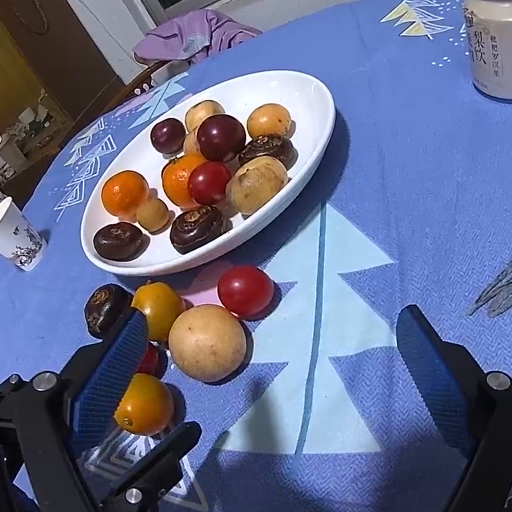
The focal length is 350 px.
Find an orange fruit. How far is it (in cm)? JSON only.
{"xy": [145, 409], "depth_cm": 15.5}
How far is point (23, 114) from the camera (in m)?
1.33
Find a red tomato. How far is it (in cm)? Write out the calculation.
Pixel: (244, 288)
Edges: (226, 271), (264, 309)
Apparent size = √((264 − 226)² + (309 − 271)²) = 54 px
True size ≈ 3.1 cm
Distance = focal length × true size / apparent size = 350 × 3.1 / 54 = 20.1 cm
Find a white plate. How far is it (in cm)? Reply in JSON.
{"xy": [300, 93], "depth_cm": 31.1}
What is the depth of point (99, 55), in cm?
127.6
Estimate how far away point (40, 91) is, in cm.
124.0
